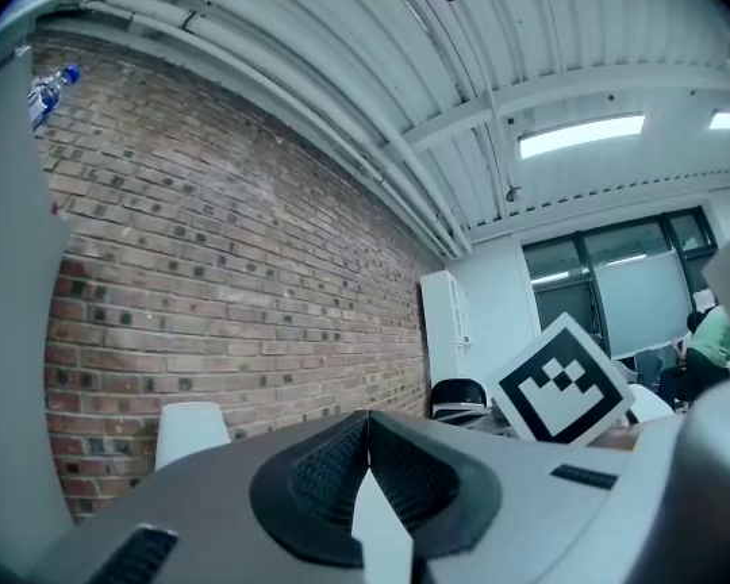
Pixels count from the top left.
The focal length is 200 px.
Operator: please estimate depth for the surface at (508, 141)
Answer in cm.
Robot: 143
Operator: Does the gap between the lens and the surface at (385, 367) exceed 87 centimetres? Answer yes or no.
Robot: yes
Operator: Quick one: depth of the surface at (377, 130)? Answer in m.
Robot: 1.45
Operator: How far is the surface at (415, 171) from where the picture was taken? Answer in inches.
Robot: 57
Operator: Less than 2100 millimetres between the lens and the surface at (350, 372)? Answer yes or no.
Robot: yes
